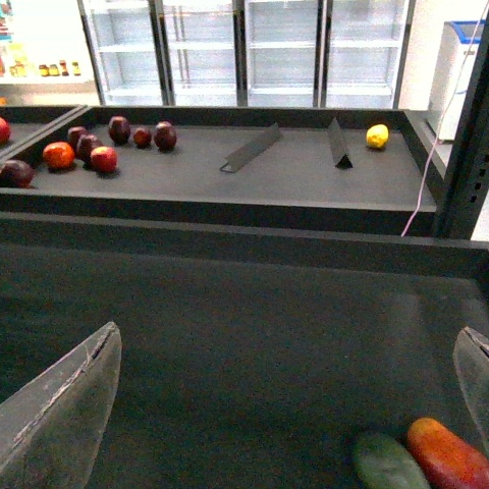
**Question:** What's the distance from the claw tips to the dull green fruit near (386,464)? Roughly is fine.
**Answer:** Approx. 17 in.

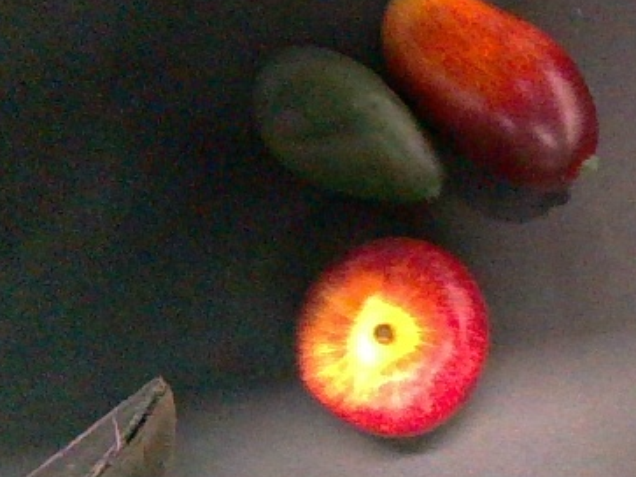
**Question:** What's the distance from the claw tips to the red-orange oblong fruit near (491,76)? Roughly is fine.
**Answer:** Approx. 9 in.

